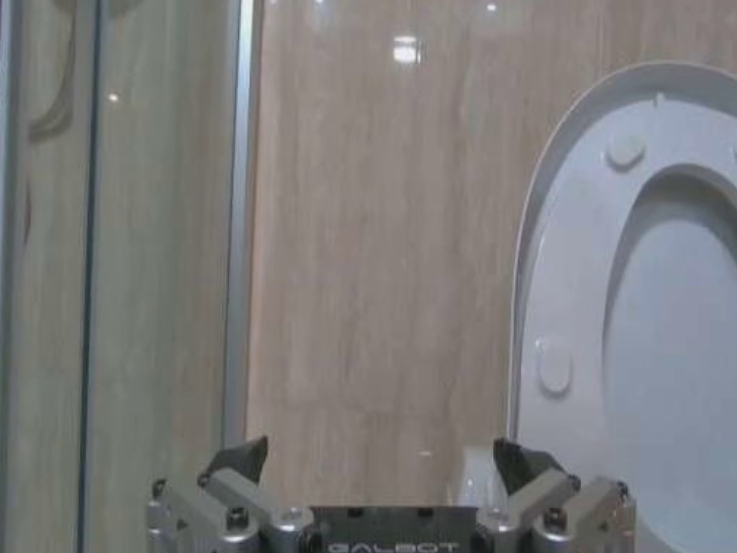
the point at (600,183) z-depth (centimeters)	52.7
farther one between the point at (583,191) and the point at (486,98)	point at (486,98)
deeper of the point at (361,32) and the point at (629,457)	point at (361,32)
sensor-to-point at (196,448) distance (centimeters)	75.9
